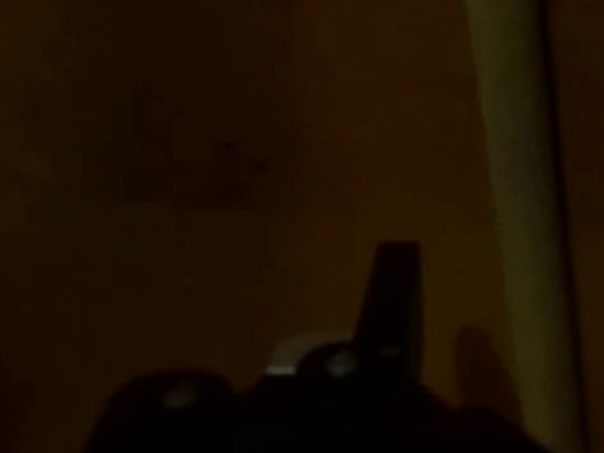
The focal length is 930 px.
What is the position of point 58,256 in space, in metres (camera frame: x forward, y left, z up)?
(0.215, 0.051, -0.006)

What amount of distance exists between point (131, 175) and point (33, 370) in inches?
2.43

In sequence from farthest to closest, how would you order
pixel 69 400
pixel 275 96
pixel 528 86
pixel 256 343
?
pixel 69 400, pixel 256 343, pixel 275 96, pixel 528 86

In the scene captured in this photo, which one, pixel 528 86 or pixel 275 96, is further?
pixel 275 96

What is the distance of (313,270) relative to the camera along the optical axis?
7.74 inches

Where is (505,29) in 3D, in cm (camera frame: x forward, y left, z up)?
(15.1, -3.4, 3.3)

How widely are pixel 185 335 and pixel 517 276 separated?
78 millimetres

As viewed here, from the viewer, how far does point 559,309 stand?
17.8 cm

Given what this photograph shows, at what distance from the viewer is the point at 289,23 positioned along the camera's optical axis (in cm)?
17.1

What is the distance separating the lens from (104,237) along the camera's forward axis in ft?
0.684

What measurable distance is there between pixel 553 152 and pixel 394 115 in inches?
1.21

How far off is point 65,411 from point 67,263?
4.3cm

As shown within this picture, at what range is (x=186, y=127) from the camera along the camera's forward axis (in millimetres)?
189

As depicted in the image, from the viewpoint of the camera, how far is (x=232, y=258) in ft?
0.661

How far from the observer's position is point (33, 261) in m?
0.218

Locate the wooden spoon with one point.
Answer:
(502, 13)

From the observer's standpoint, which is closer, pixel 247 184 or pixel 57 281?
pixel 247 184

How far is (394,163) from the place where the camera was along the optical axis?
0.179m
